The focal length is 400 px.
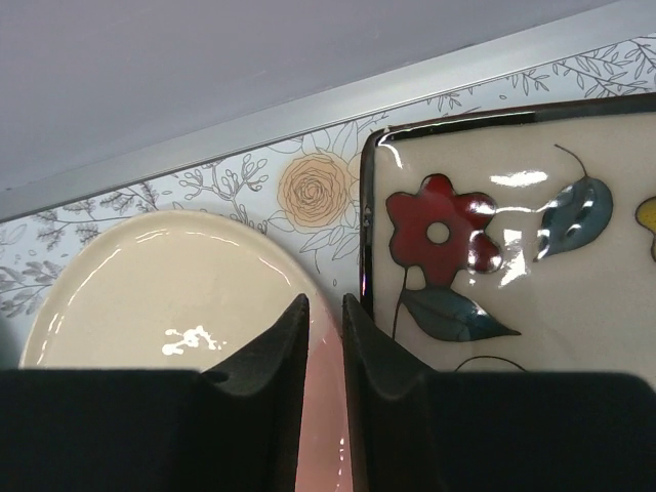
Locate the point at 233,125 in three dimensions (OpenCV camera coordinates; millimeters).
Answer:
(-52, -69, 220)

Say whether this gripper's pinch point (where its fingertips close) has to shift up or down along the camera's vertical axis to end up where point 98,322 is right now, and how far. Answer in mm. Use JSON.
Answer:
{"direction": "down", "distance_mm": 22}

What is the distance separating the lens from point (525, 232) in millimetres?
137

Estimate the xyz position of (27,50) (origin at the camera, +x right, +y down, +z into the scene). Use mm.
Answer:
(-191, -126, 252)

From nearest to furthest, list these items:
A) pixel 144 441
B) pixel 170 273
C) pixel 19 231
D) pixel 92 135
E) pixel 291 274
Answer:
pixel 144 441 → pixel 291 274 → pixel 170 273 → pixel 92 135 → pixel 19 231

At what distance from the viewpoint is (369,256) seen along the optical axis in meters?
0.146

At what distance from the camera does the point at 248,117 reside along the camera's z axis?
0.217 metres

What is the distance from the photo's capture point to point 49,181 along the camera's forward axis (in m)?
0.260

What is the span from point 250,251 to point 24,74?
7.84 inches

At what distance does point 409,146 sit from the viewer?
143mm

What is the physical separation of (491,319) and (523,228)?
0.033 metres

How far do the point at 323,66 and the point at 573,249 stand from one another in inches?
5.54

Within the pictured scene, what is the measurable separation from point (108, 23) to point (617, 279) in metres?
0.287

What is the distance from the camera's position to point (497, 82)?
0.180 metres

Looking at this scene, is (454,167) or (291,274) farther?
(291,274)

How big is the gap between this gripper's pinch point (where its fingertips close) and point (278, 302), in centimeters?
4.9

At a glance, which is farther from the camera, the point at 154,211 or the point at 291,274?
the point at 154,211

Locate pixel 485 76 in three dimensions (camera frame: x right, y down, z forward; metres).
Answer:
(0.072, -0.080, 0.184)

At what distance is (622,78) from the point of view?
0.539 feet

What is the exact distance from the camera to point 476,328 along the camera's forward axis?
5.57 inches

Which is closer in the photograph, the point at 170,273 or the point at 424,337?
the point at 424,337

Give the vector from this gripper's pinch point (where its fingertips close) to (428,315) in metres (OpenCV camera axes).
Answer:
(0.037, 0.004, -0.006)

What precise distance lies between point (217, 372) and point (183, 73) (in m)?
0.196

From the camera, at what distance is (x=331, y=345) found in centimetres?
18.0

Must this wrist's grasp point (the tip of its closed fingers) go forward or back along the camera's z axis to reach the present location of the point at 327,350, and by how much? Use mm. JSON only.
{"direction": "forward", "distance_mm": 32}

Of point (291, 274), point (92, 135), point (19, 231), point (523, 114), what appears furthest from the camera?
point (19, 231)

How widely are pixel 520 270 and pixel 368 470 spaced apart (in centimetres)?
9.7
